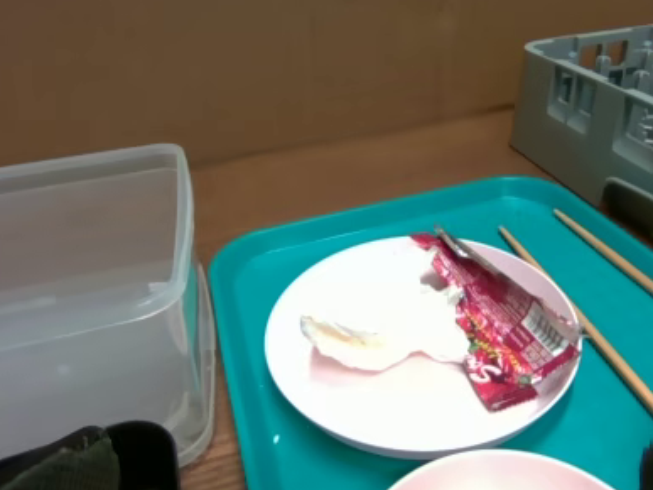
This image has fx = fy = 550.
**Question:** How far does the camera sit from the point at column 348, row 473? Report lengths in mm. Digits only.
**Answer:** 275

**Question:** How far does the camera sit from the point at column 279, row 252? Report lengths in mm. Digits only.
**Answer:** 447

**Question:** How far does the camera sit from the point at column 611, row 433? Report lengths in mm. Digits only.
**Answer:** 272

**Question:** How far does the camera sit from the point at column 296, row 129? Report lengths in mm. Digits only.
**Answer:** 618

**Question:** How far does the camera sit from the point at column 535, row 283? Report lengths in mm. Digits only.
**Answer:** 351

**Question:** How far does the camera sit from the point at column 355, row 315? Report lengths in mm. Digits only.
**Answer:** 364

